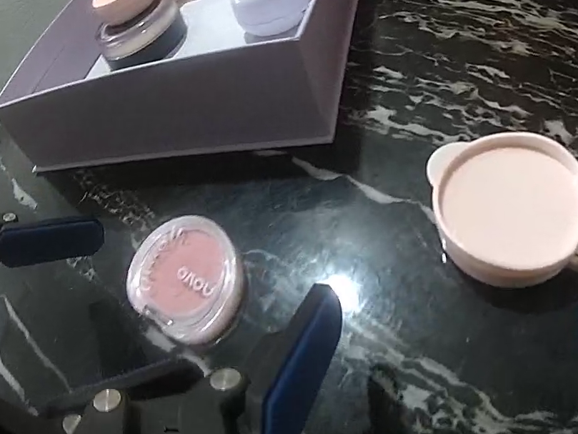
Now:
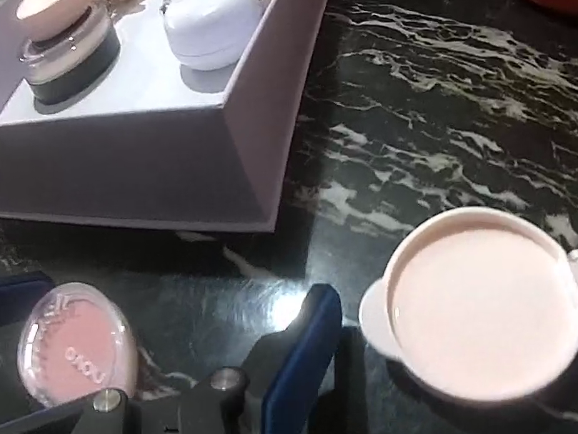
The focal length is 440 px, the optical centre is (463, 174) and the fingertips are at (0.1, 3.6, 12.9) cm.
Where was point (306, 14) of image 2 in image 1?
out of view
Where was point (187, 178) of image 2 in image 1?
[266, 101]
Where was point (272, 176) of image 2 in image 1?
[330, 103]
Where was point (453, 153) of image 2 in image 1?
[470, 80]
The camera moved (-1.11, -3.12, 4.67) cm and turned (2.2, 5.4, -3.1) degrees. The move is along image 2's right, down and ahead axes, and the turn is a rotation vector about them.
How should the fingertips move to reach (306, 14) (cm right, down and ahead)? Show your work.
In image 1: out of view, so can't triangulate
Estimated depth ≈ 18.9 cm
Right of the camera ≈ -7.4 cm
Down from the camera ≈ -7.6 cm
From the fingertips = (right, down, depth) − fingertips = (-7.4, -7.6, 18.9) − (0.1, 3.6, 12.9) = (-7.5, -11.2, 6.0) cm
Would the fingertips close on that exact spot? no
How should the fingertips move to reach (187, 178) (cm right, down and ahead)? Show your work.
In image 1: (266, 101)
Lens distortion: too large to triangulate
Estimated depth ≈ 11.9 cm
Right of the camera ≈ -8.7 cm
Down from the camera ≈ 0.1 cm
From the fingertips = (right, down, depth) − fingertips = (-8.7, 0.1, 11.9) − (0.1, 3.6, 12.9) = (-8.8, -3.5, -1.0) cm
Would the fingertips close on that exact spot? no
